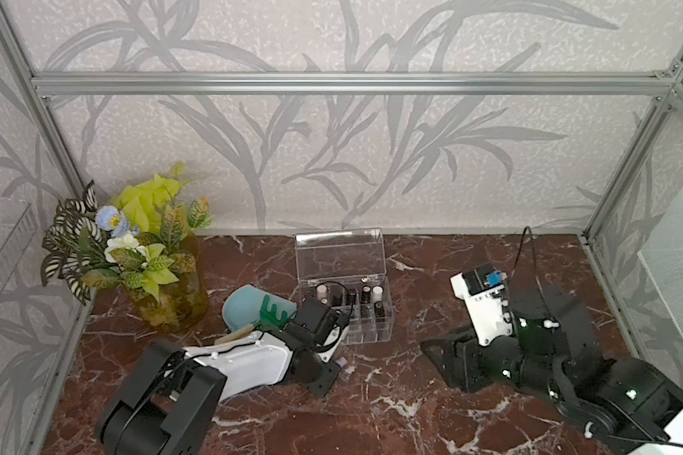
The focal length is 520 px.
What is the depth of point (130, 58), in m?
0.945
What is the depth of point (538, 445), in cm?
90.7
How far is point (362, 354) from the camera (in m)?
1.022
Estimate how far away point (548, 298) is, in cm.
52.5
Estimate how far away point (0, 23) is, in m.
0.856
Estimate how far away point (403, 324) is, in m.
1.071
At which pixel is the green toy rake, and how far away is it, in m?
(269, 315), 1.069 m
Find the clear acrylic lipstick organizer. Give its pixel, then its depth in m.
(353, 260), 1.183 m
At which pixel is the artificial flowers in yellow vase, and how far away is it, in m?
(141, 241), 0.898 m
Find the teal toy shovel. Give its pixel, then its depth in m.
(243, 305), 1.090 m
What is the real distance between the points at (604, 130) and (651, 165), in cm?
12.4
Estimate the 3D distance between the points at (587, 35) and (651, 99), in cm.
20.2
